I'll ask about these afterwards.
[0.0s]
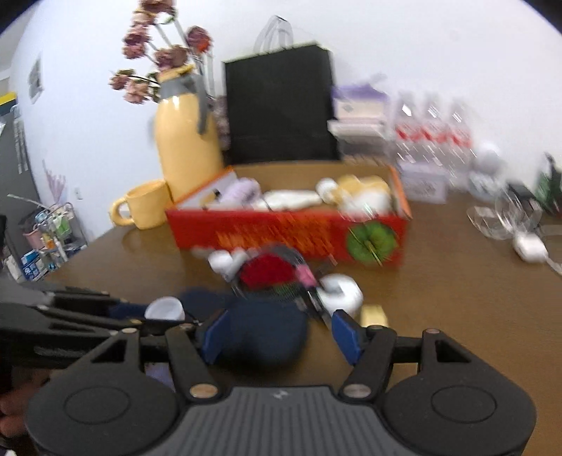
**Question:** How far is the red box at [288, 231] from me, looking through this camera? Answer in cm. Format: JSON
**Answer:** {"result_cm": 30.6}

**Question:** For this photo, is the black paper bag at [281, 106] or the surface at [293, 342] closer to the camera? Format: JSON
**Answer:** {"result": "surface at [293, 342]"}

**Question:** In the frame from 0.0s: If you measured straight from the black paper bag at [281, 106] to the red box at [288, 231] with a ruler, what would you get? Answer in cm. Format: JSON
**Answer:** {"result_cm": 34.6}

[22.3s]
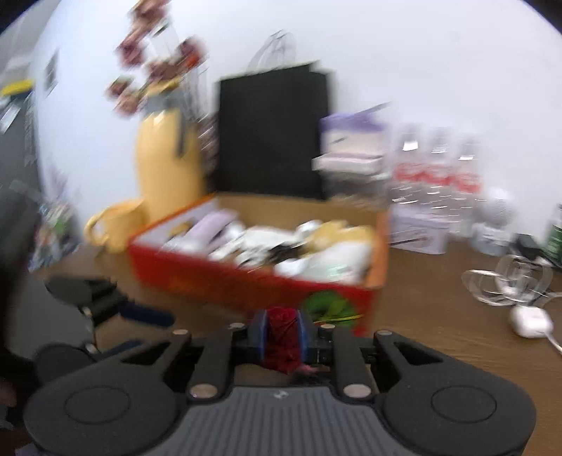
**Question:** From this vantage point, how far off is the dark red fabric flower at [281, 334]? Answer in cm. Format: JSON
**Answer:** {"result_cm": 11.7}

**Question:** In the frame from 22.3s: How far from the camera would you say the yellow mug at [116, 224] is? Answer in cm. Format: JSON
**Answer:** {"result_cm": 42.3}

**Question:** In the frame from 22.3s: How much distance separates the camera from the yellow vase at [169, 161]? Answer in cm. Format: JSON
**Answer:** {"result_cm": 42.8}

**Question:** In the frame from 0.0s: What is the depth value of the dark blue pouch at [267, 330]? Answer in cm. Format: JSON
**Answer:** {"result_cm": 20.6}

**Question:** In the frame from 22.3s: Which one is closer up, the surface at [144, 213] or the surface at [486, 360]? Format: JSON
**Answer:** {"result": "surface at [486, 360]"}

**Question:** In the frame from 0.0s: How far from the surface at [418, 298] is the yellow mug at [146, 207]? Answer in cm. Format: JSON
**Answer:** {"result_cm": 48.9}

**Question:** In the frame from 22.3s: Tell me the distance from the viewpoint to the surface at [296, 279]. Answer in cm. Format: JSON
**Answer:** {"result_cm": 23.0}

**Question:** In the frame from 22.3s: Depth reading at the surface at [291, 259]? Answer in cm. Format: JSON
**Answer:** {"result_cm": 38.5}

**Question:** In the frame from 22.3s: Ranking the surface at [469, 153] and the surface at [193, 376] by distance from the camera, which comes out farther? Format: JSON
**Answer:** {"result": "surface at [469, 153]"}

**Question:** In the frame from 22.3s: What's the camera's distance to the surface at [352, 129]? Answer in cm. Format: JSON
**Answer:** {"result_cm": 38.2}

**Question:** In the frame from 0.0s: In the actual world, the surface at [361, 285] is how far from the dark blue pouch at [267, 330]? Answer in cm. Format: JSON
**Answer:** {"result_cm": 12.2}

